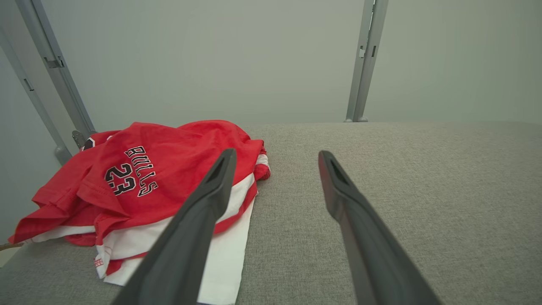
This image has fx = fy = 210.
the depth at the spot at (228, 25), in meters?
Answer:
About 0.53 meters.
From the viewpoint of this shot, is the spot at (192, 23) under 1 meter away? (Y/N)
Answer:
Y.
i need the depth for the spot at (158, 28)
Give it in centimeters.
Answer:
About 51 centimeters.
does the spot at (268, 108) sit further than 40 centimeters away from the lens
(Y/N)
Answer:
Y.
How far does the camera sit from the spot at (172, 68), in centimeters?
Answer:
About 56 centimeters.
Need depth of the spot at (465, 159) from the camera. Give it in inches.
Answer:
About 12 inches.
